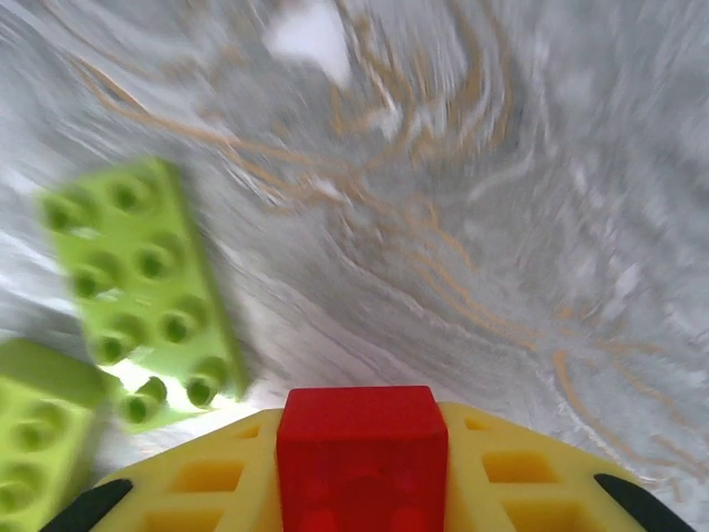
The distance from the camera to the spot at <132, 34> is 105 millimeters.
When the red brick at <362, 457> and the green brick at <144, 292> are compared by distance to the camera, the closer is the red brick.
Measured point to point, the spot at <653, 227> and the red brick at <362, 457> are 100 millimeters apart.
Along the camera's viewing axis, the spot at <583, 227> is 115 millimeters out.
